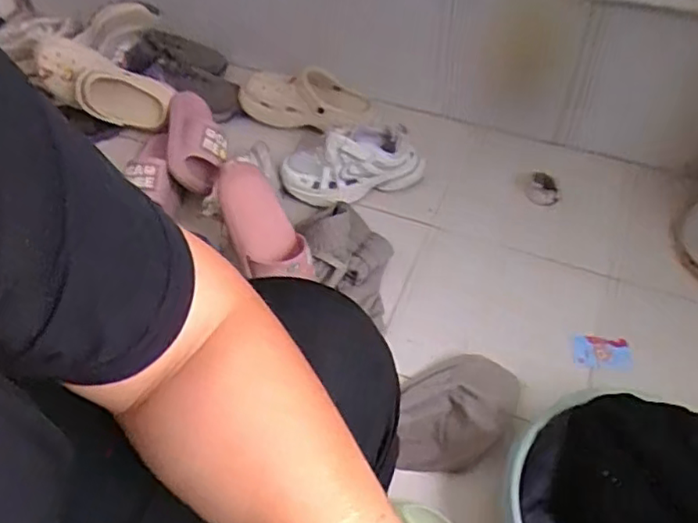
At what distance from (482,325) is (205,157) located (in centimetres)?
57.1

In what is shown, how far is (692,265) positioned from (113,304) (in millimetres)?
1039

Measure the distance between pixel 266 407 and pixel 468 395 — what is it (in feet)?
1.976

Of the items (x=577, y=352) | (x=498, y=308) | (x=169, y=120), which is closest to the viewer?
(x=577, y=352)

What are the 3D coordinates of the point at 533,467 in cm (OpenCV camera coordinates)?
(20.0, 22.3, 67.9)

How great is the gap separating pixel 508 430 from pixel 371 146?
569mm

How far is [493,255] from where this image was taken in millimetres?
1108

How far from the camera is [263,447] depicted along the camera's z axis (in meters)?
0.293

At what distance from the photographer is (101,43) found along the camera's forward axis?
1.252 meters

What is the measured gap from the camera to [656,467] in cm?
64.3

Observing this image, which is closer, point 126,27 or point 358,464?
point 358,464

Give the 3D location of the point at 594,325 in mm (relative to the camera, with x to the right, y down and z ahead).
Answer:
(380, 100, 972)

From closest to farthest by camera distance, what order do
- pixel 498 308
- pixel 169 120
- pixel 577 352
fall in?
pixel 577 352 → pixel 498 308 → pixel 169 120

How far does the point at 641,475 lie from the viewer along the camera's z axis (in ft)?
2.092

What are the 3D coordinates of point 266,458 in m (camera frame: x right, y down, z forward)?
(-0.038, 0.092, 0.293)

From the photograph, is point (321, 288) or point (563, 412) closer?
point (321, 288)

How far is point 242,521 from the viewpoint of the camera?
0.302 metres

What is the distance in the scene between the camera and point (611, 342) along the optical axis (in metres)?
0.956

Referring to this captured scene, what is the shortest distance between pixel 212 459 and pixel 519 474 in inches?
19.28

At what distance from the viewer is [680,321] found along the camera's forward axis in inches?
39.54

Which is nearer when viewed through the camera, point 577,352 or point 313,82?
point 577,352

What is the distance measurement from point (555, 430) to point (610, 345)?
0.299 m

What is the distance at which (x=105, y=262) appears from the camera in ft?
0.863
